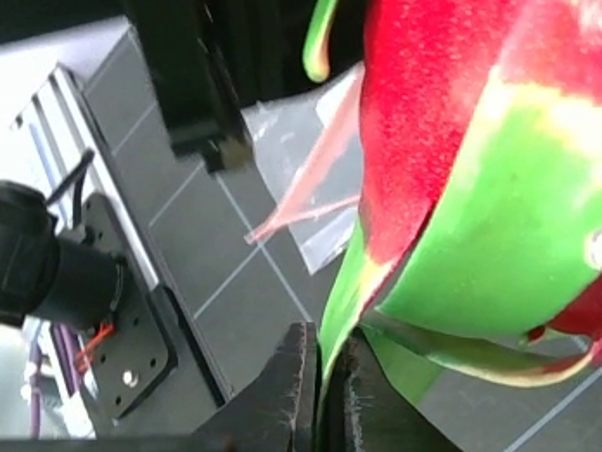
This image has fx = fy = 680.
<question>Compared with the surface at column 395, row 236, is the pink green-scaled toy dragon fruit at column 544, row 35 closer to the camera?
Options: No | Yes</question>
<answer>Yes</answer>
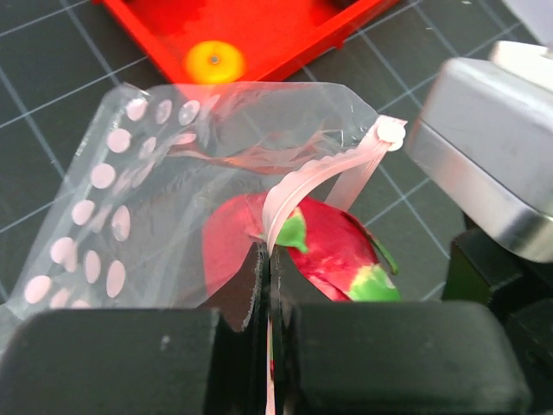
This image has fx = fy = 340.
<question>Compared with the zip-top bag at column 112, row 173, is the surface at column 213, row 18 closer to the camera?
Options: No | Yes</question>
<answer>No</answer>
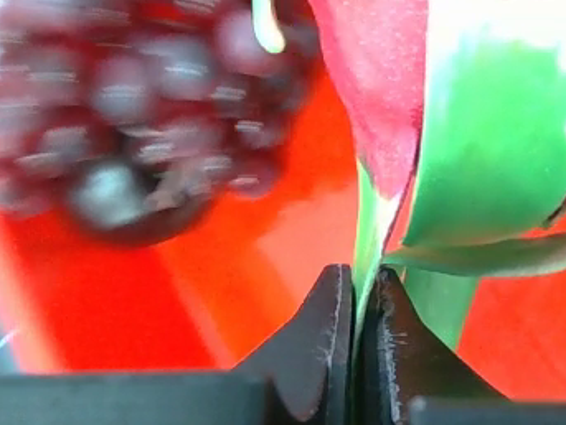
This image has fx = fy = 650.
<question>Compared with the surface at column 274, row 117, is the surface at column 240, row 262 closer to the camera?
Options: Yes | No</question>
<answer>No</answer>
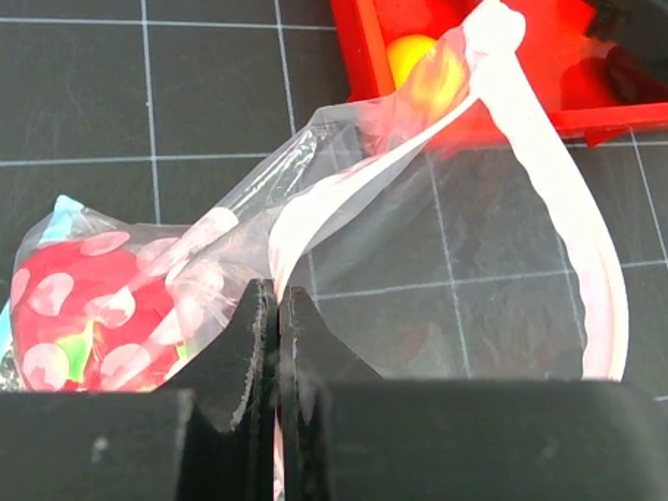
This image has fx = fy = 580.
<question>Compared with the surface at column 548, row 454, is the surface at column 94, row 31 closer to the camera?
Options: Yes | No</question>
<answer>No</answer>
